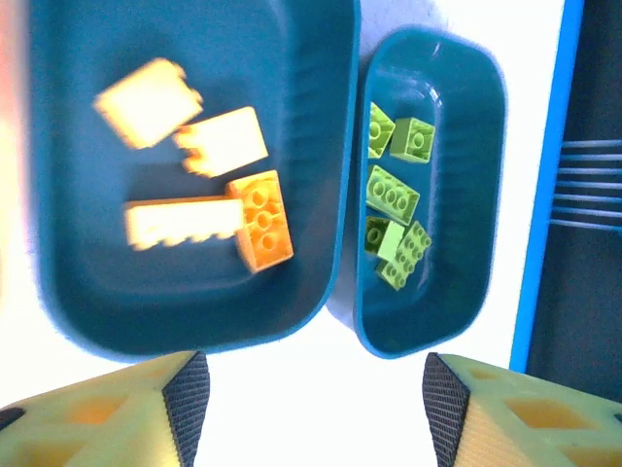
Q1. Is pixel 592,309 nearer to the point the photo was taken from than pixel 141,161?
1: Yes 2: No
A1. 2

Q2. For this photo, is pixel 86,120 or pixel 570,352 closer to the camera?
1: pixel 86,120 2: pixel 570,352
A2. 1

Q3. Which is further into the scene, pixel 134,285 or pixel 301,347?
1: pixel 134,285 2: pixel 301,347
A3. 2

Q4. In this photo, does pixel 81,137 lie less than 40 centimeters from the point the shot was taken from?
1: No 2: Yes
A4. 2

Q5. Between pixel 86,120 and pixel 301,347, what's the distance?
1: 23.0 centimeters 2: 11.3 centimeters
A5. 1

